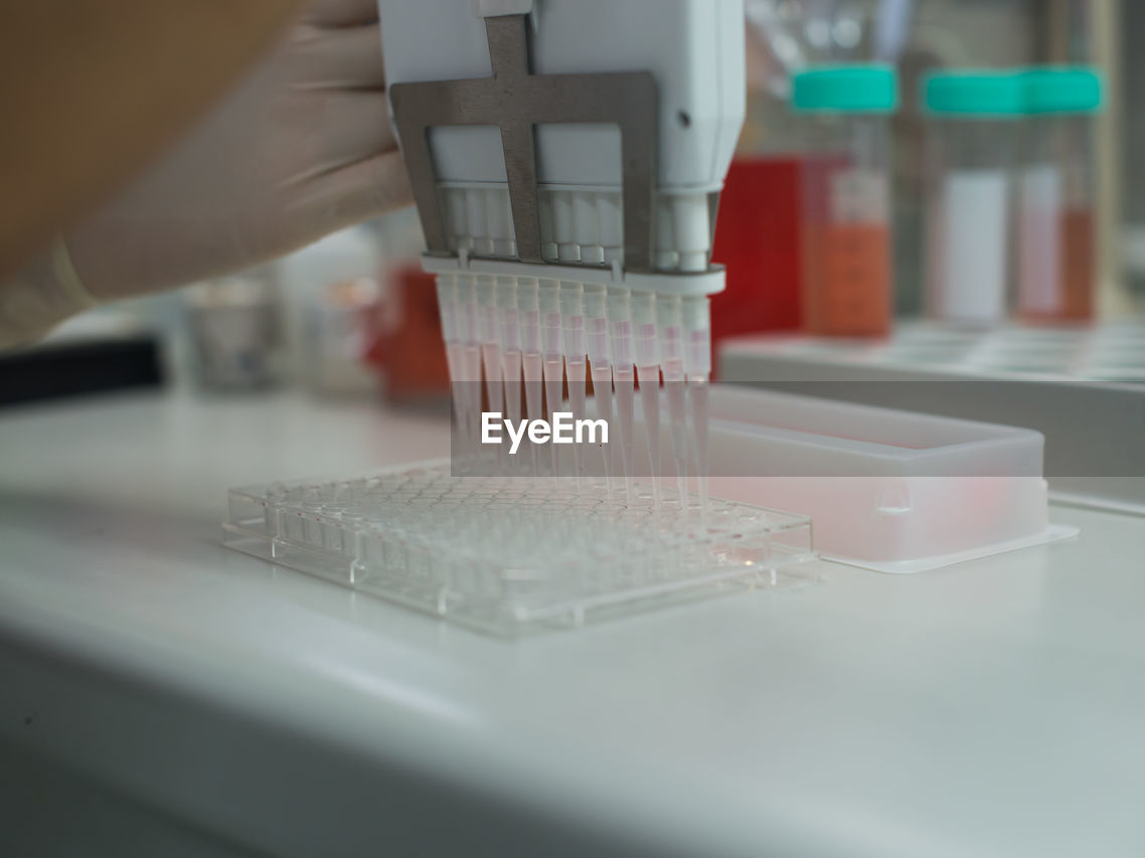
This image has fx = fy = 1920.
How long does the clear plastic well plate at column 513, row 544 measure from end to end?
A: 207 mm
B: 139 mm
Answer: B
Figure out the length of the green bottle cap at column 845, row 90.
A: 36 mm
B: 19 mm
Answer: A
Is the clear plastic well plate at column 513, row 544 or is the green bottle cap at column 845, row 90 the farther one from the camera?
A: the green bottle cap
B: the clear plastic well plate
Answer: A
